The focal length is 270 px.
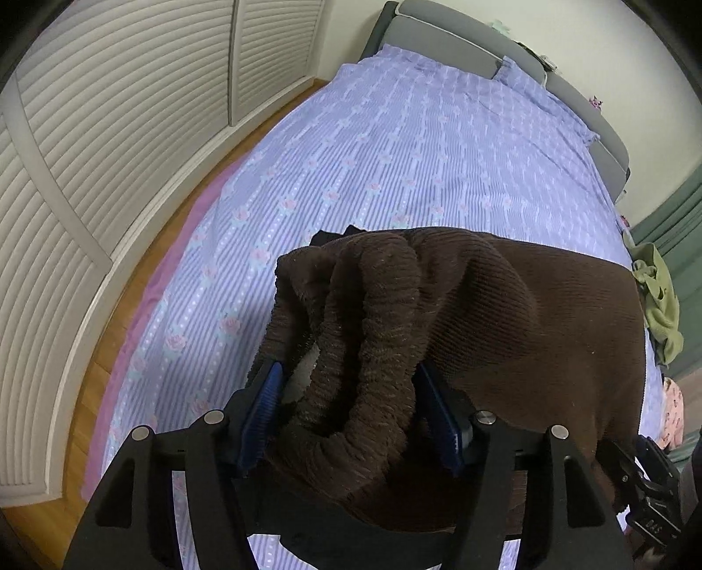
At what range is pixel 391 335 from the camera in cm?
9.9

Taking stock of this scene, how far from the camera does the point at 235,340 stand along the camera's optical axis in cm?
26.1

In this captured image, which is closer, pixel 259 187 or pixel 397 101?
pixel 259 187

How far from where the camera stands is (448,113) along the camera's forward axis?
0.611 m

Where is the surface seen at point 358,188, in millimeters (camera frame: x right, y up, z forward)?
(13, 164, 385)

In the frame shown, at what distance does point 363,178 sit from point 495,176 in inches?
13.77

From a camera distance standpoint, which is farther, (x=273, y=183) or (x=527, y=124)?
(x=527, y=124)

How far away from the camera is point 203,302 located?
0.879 feet

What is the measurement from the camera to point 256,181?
1.143 ft

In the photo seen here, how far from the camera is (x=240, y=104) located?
922 millimetres

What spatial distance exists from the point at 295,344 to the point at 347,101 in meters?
0.603

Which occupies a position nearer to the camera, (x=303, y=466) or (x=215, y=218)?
(x=303, y=466)

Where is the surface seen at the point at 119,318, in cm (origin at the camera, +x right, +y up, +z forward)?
(-77.2, -7.1, 66.8)

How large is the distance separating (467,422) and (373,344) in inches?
1.75

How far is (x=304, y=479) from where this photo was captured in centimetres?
9.0

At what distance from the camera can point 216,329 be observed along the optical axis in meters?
0.261

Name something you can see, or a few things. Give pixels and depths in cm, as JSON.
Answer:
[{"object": "purple flowered sheet", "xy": [417, 145], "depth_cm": 48.1}]

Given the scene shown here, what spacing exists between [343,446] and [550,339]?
0.428 ft
